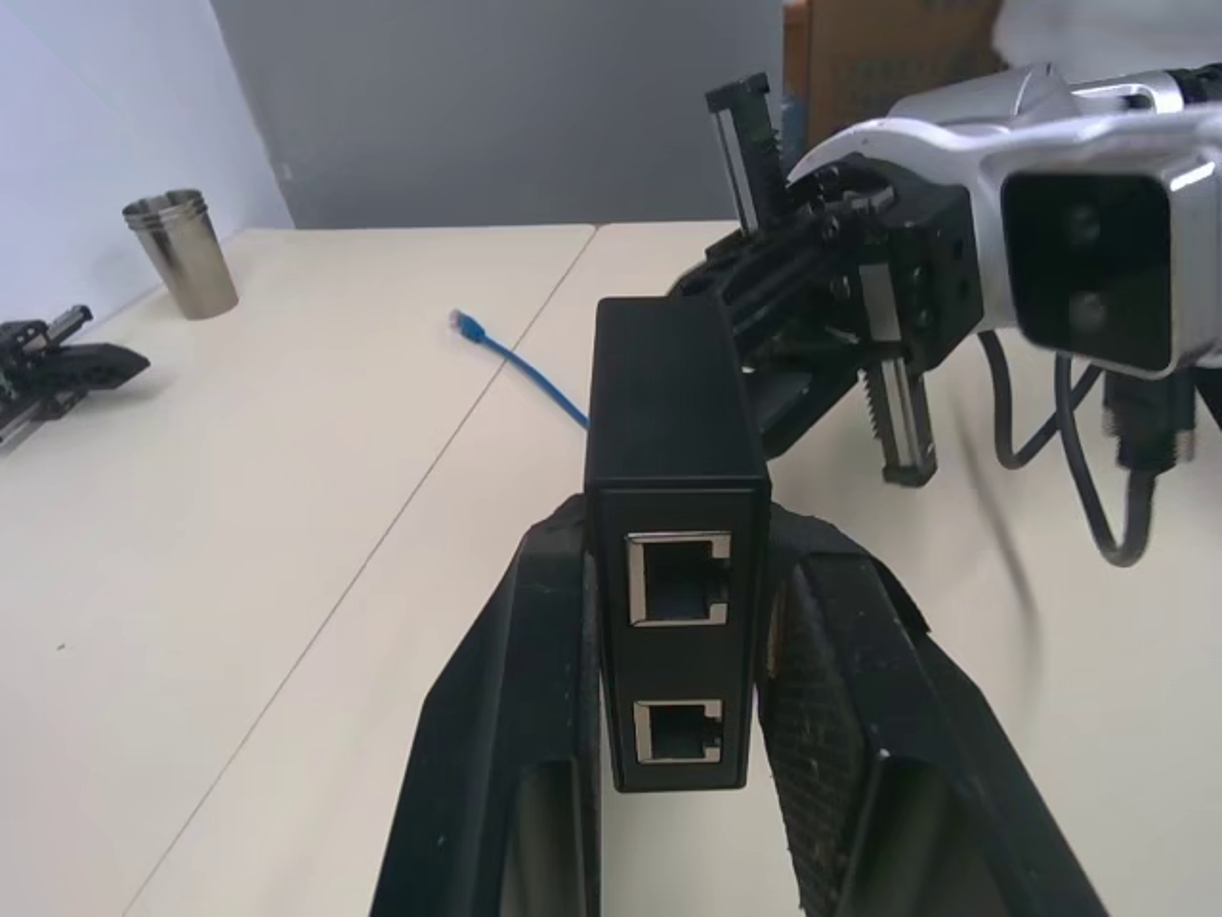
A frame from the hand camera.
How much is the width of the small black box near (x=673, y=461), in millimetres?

Somewhere near 20 millimetres.

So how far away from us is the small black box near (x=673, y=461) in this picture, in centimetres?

8.4 centimetres from the camera.

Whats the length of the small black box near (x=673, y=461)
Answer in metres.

I'd guess 0.073 metres.

